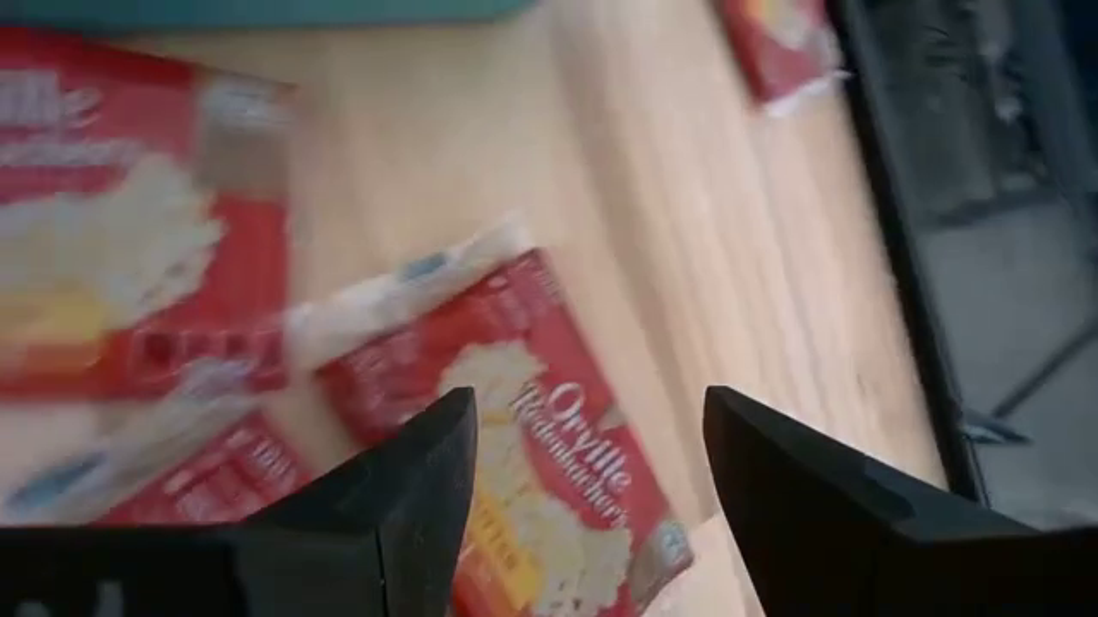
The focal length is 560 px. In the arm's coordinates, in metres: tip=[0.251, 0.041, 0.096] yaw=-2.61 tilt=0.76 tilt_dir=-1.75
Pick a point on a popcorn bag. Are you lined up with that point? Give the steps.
Popcorn bag: pixel (143, 136)
Going straight down, the gripper lands at: (409, 410)
Error right in the picture ≈ -0.090 m
Error up in the picture ≈ 0.082 m
Picture right, in the arm's axes = (cos(yaw), sin(yaw)) = (cos(-2.61), sin(-2.61)) = (-0.862, -0.507)
Picture up, in the arm's axes = (-sin(yaw), cos(yaw)) = (0.507, -0.862)
Move = error right · picture right + error up · picture up = -0.090 · (-0.862, -0.507) + 0.082 · (0.507, -0.862) = (0.119, -0.025) m
Goal = tip + move = (0.251, 0.041) + (0.119, -0.025) = (0.370, 0.016) m
Distance to move = √(0.119² + (-0.025)²) = 0.122 m
Lined up (within 0.02 m)? 0.122 ≥ 0.02, so no
